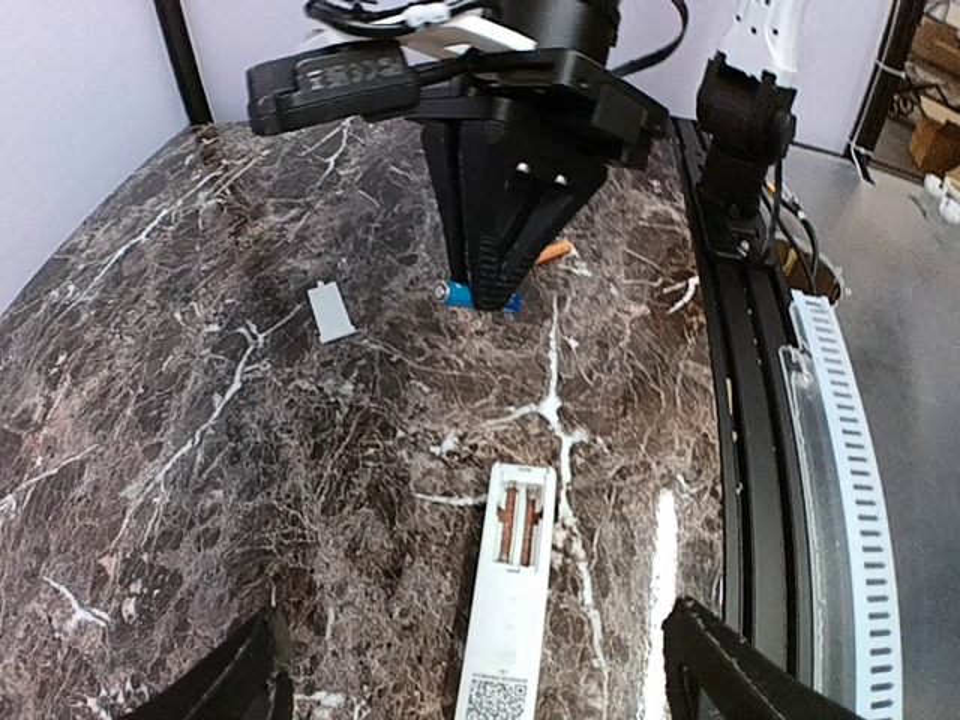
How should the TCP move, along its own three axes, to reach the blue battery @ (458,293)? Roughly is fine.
left 1 centimeter, then up 3 centimeters, then forward 15 centimeters
